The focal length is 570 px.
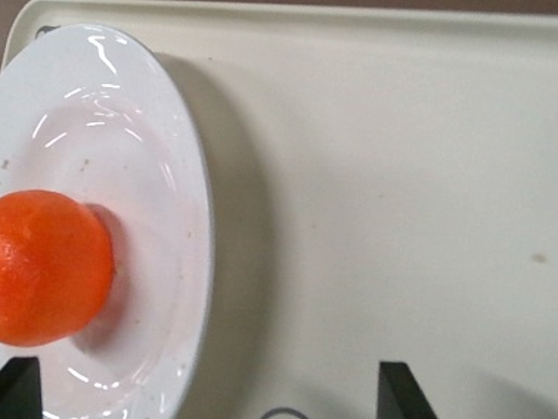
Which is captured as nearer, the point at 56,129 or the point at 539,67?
the point at 539,67

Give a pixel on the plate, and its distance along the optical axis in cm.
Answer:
(101,120), 29.3 cm

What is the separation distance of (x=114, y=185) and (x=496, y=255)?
0.190m

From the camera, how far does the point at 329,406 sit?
216 millimetres

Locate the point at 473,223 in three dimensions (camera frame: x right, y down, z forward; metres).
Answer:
(0.062, 0.004, 0.187)

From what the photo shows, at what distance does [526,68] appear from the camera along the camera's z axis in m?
0.179

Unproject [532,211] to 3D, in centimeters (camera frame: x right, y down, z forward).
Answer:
(7.7, 0.0, 17.7)

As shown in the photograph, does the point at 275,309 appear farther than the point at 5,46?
No

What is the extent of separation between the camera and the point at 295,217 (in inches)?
9.02

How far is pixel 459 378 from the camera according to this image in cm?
18.8

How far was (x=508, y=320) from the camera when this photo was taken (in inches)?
7.09

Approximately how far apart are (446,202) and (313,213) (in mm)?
52

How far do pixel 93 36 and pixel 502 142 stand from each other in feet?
0.629

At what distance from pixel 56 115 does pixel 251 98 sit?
0.125 meters

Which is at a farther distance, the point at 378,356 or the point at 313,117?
the point at 313,117

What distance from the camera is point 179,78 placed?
0.273m

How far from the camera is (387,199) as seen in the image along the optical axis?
8.10 inches

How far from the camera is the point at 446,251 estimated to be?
19.3 centimetres
